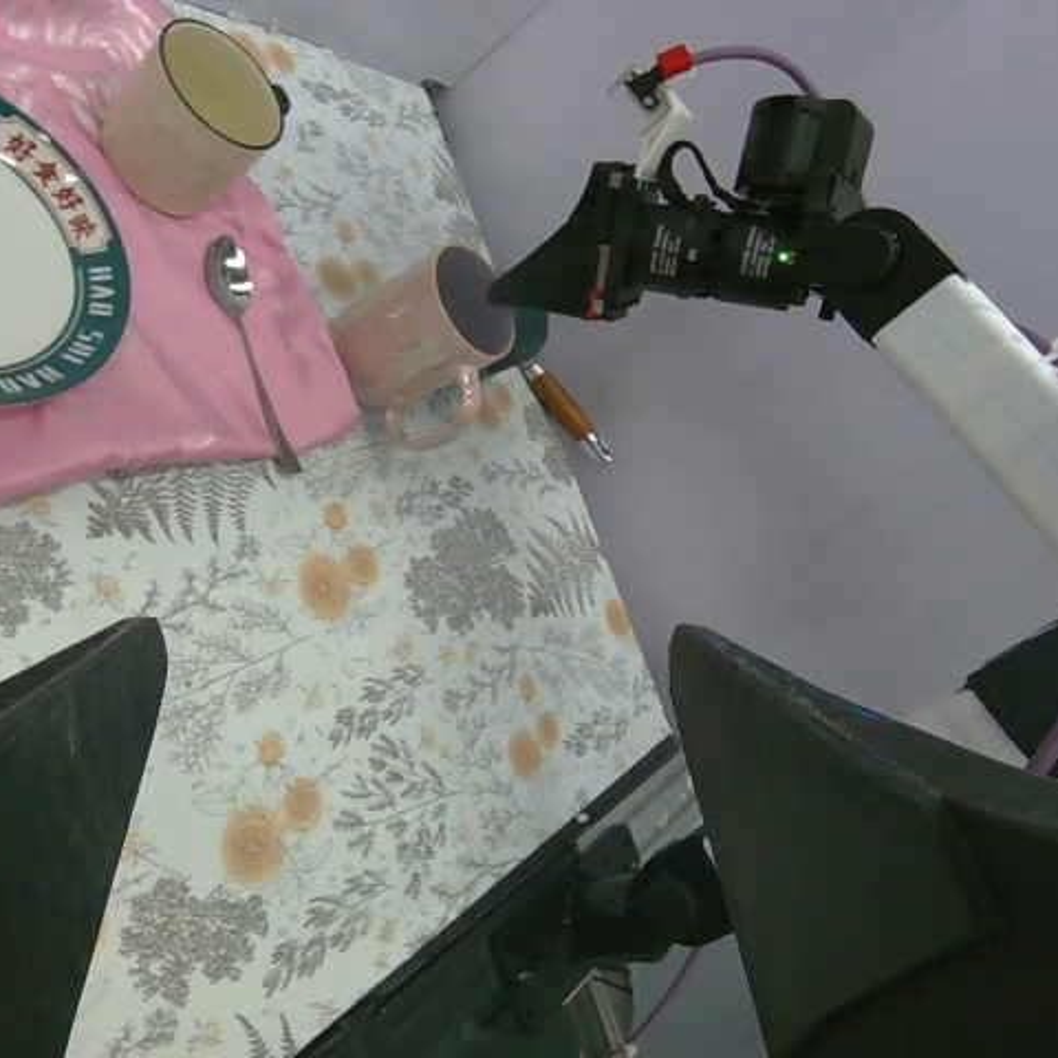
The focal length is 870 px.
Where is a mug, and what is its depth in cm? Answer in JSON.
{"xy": [197, 115], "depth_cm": 50.2}
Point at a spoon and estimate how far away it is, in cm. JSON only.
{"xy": [225, 263], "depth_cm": 57.9}
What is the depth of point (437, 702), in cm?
62.0
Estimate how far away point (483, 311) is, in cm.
61.4
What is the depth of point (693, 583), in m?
0.850
